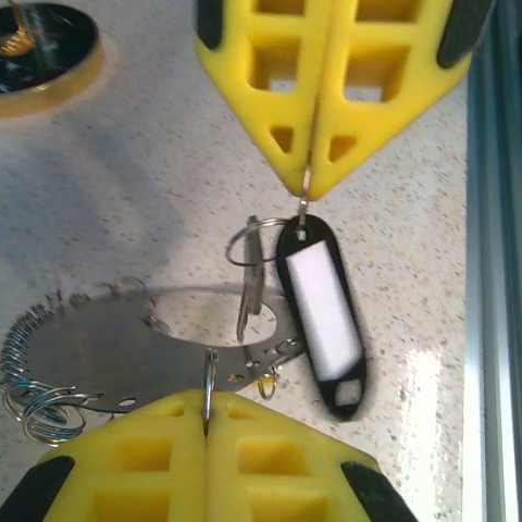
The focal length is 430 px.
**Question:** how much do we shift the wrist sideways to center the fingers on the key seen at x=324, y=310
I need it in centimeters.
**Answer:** right 2.6

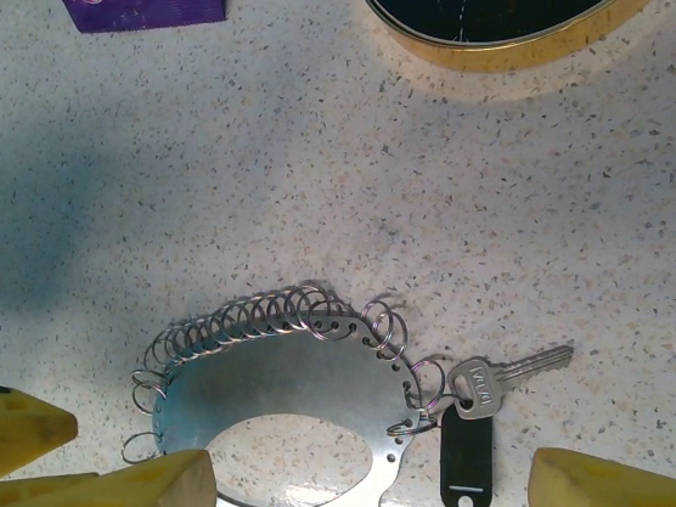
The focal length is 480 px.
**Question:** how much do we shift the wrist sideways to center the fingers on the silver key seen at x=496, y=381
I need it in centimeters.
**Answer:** right 5.5

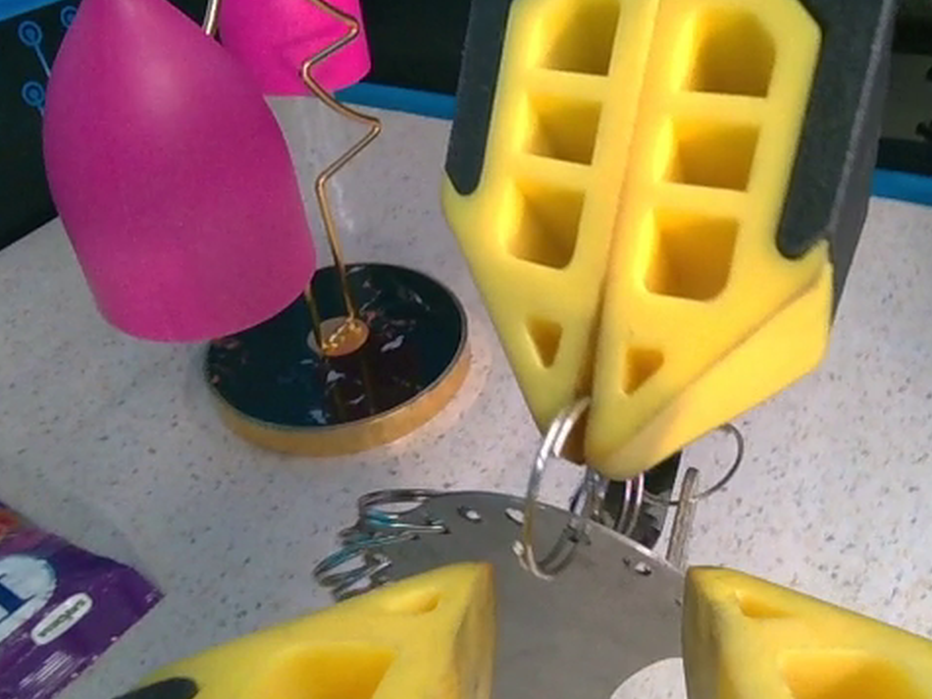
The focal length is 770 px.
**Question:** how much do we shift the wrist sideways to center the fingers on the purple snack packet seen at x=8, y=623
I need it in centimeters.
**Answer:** left 24.0

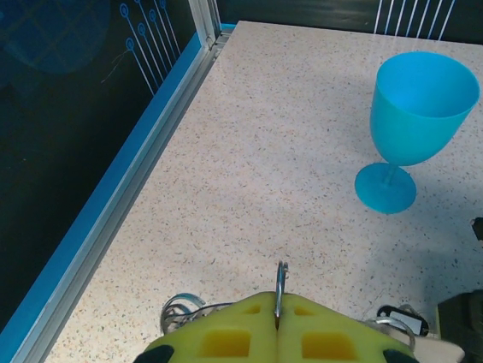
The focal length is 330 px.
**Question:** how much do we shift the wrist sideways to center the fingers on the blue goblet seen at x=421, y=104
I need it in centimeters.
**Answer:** right 13.7

